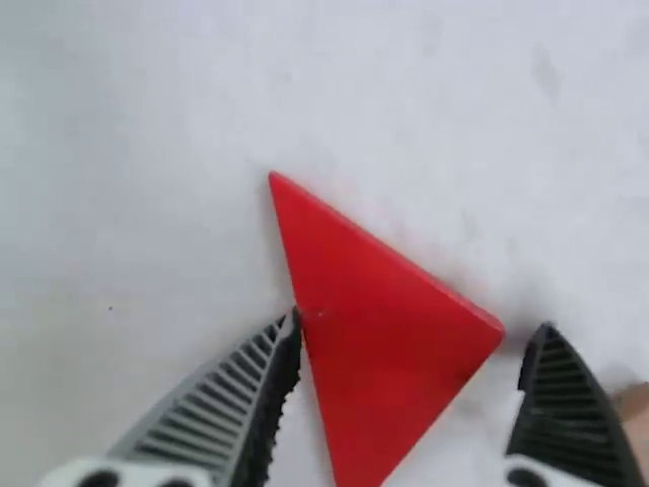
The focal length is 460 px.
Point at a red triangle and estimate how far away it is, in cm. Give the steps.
Pixel: (395, 342)
Endpoints: (304, 334), (462, 299)
Span in the image = sqrt((462 - 304)^2 + (334 - 299)^2) = 162 px
True span ≈ 4.3 cm
Depth = focal length * true span / span in the image = 460 * 4.3 / 162 = 12.2 cm
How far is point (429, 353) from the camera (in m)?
0.120
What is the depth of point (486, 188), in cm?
11.9
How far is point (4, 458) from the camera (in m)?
0.144
